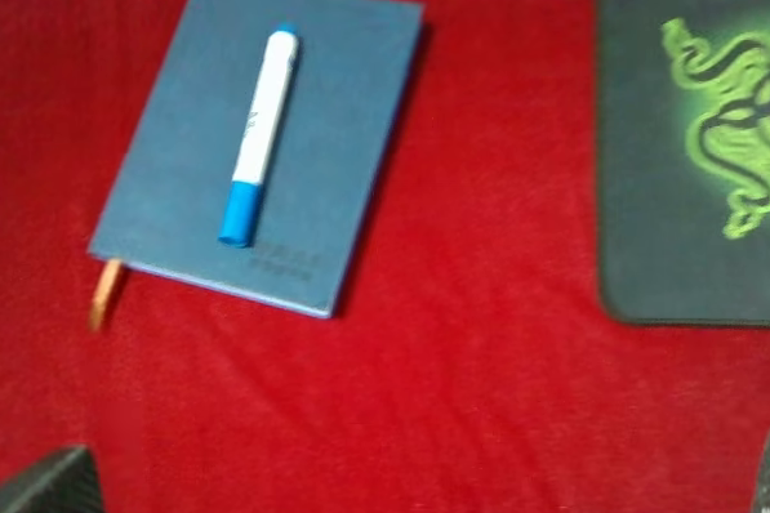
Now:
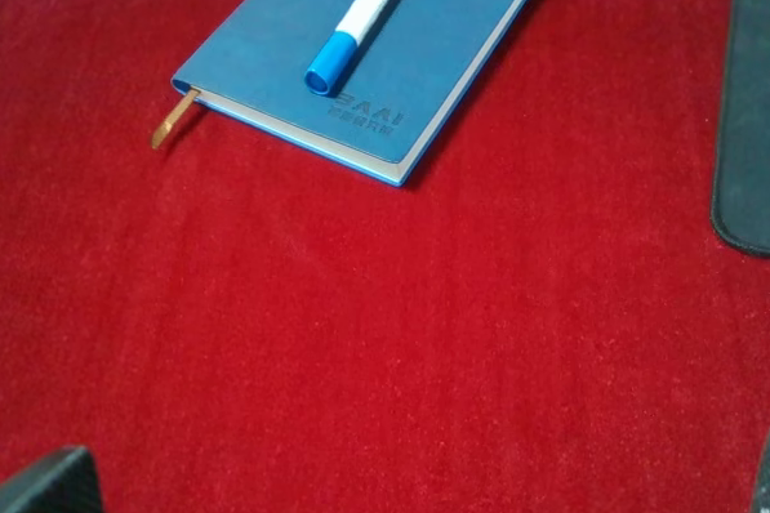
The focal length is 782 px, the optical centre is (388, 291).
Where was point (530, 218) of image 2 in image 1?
[451, 326]
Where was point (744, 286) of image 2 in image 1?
[637, 360]
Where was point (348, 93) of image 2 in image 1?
[262, 239]
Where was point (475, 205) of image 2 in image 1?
[400, 322]
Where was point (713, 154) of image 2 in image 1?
[595, 225]
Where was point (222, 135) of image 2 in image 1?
[151, 294]
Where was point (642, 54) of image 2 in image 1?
[518, 124]
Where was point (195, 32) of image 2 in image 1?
[88, 180]
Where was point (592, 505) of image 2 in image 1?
out of view
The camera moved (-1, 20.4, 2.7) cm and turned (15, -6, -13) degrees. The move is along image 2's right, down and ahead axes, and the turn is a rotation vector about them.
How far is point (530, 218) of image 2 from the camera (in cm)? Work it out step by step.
Same point in image 1: (451, 326)
Lens distortion: small
Without the rotation = (451, 326) rotated by (-15, 6, 13) degrees = (505, 563)
Shift in y = 563 - 218 = 345 px
Pixels from centre = 563 - 291 = 272 px
Depth = (focal length * move down - pixels from centre * move ahead) / shift = (782 * 20.4 - 272 * 2.7) / 345 = (15952.8 - 734.4) / 345 = 15218.4 / 345 = 44.1 cm
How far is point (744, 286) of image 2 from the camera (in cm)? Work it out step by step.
Same point in image 1: (637, 360)
Lens distortion: small
Without the rotation = (637, 360) rotated by (-15, 6, 13) degrees = (703, 655)
Shift in y = 655 - 286 = 369 px
Pixels from centre = 655 - 291 = 364 px
Depth = (focal length * move down - pixels from centre * move ahead) / shift = (782 * 20.4 - 364 * 2.7) / 369 = (15952.8 - 982.8) / 369 = 14970 / 369 = 40.6 cm
